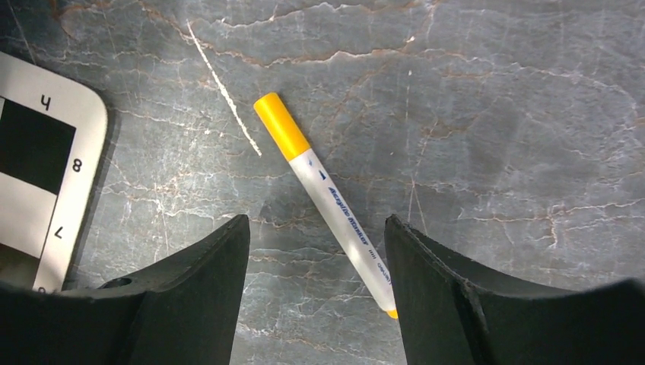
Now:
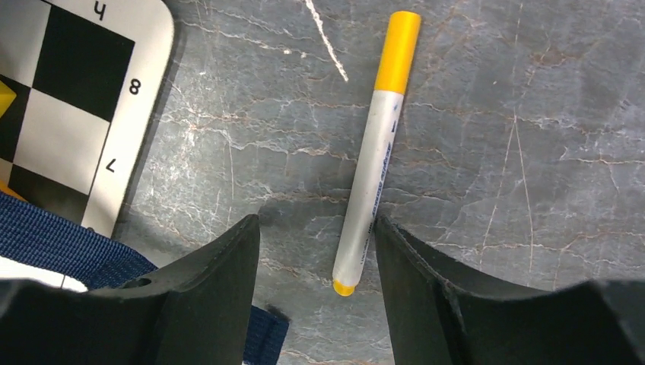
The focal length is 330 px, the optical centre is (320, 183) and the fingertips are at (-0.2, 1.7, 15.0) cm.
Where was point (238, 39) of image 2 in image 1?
[165, 123]
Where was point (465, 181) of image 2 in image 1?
[373, 240]
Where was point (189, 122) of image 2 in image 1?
[127, 193]
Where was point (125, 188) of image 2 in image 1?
[71, 251]
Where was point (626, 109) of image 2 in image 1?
[511, 174]
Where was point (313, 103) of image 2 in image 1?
[233, 175]
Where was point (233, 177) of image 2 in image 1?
[167, 240]
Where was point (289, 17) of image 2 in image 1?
[207, 103]
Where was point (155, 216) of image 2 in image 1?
[100, 275]
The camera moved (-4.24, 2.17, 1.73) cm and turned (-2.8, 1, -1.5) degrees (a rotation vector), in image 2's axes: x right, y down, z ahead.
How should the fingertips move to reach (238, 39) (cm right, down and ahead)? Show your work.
Same point in image 1: (165, 123)
Lens distortion: small
With the camera's turn undone = (165, 123) rotated by (2.8, -1, 1.5) degrees = (158, 101)
Shift in x = 158 - 238 = -80 px
Pixels from centre = 158 - 320 = -162 px
Depth = (focal length * move right - pixels from centre * move ahead) / shift = (330 * (-4.24) - (-162) * 1.73) / (-80) = (-1399.2 - (-280.26)) / (-80) = -1118.94 / (-80) = 14.0 cm
Right of the camera = (x - centre x) * depth / focal length = (238 - 320) * 14.0 / 330 = -3.5 cm
Down from the camera = (y - centre y) * depth / focal length = (39 - 183) * 14.0 / 330 = -6.1 cm
From the fingertips = (right, down, depth) - fingertips = (-3.5, -6.1, 14.0) - (-0.2, 1.7, 15.0) = (-3.3, -7.8, -1.0) cm
Is that point where the fingertips would close? no
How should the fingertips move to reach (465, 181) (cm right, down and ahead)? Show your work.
Same point in image 1: (373, 240)
Lens distortion: small
With the camera's turn undone = (373, 240) rotated by (2.8, -1, 1.5) degrees = (365, 225)
Shift in x = 365 - 465 = -100 px
Pixels from centre = 365 - 320 = 45 px
Depth = (focal length * move right - pixels from centre * move ahead) / shift = (330 * (-4.24) - 45 * 1.73) / (-100) = (-1399.2 - 77.85) / (-100) = -1477.05 / (-100) = 14.8 cm
Right of the camera = (x - centre x) * depth / focal length = (465 - 320) * 14.8 / 330 = 6.5 cm
Down from the camera = (y - centre y) * depth / focal length = (181 - 183) * 14.8 / 330 = -0.1 cm
From the fingertips = (right, down, depth) - fingertips = (6.5, -0.1, 14.8) - (-0.2, 1.7, 15.0) = (6.7, -1.8, -0.2) cm
Is that point where the fingertips would close? no
